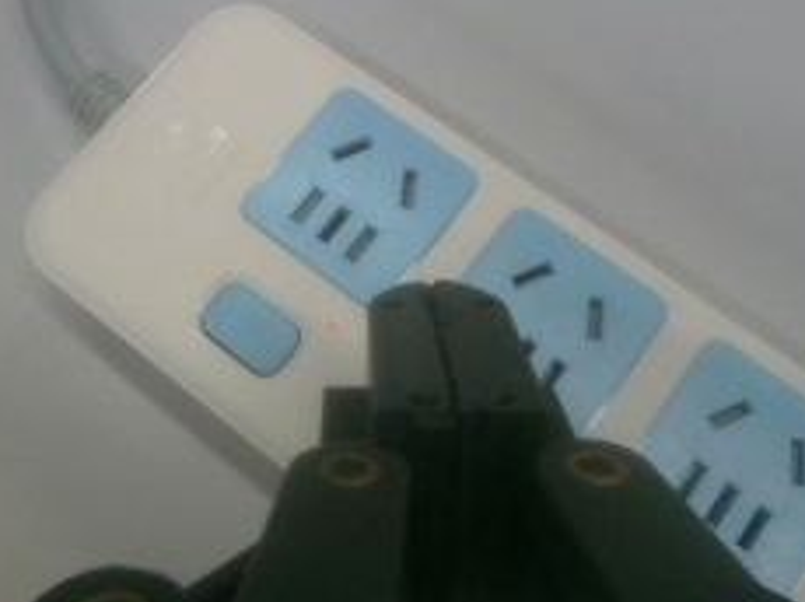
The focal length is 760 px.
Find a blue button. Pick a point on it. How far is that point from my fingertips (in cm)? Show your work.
Where the fingertips would meet: pixel (422, 338), depth: about 11.2 cm
Blue button: pixel (246, 334), depth: about 13.9 cm
Forward = object depth - fingertip depth = 13.9 - 11.2 = 2.7 cm
Right of the fingertips: about -3.0 cm
Down from the fingertips: about 0.1 cm
Straight-line distance = sqrt(forward^2 + right^2 + down^2) = sqrt(2.7^2 + (-3.0)^2 + 0.1^2) = 4.0 cm
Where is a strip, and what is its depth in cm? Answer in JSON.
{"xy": [187, 169], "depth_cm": 14.7}
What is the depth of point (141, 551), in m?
0.157
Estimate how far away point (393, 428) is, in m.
0.078
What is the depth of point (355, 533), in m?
0.063
